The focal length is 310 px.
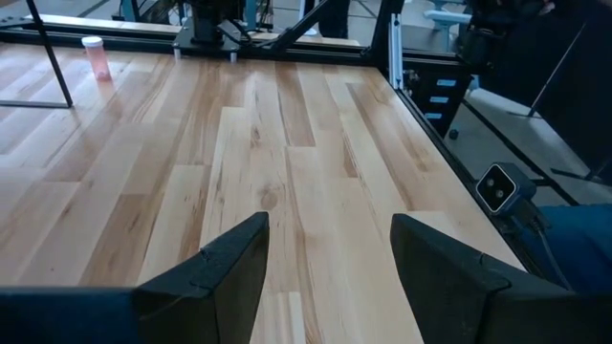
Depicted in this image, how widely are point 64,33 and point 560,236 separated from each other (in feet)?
3.465

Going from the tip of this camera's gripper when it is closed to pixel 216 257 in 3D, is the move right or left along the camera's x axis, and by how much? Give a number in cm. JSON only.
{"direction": "left", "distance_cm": 3.1}

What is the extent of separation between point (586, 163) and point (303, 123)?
2.528 m

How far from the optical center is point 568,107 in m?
2.314

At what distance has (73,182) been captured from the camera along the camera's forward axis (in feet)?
1.056

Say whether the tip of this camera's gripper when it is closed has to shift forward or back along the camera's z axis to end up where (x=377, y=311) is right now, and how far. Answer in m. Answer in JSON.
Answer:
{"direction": "forward", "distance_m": 0.145}

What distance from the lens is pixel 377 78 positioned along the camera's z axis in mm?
631

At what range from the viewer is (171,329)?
0.042 m

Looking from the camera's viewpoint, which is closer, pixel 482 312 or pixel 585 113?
pixel 482 312

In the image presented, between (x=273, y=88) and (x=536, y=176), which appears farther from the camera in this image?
(x=536, y=176)

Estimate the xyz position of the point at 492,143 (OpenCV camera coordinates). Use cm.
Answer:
(132.3, -22.0, 220.2)

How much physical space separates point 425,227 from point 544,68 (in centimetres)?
316.4

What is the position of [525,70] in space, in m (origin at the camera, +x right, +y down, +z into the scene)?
(1.852, -0.890, 2.612)

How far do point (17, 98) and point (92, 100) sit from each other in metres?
0.092

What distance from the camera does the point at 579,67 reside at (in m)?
2.232

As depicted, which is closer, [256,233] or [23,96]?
[256,233]

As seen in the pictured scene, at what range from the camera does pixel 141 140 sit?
0.389 metres

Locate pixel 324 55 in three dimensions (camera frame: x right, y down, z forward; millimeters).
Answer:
(35, -250, 651)

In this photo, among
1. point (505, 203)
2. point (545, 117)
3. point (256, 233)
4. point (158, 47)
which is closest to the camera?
point (256, 233)

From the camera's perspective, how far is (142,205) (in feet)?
1.015

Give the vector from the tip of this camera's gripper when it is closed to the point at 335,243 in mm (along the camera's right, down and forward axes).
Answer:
(16, 48, 194)

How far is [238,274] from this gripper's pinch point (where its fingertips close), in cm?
4.7

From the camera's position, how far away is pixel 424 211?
350 mm

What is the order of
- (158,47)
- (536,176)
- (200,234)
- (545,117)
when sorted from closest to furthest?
(200,234) → (158,47) → (536,176) → (545,117)

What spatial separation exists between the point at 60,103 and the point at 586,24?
309.7 centimetres

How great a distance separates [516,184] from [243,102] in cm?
38.5

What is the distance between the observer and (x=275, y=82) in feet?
1.843
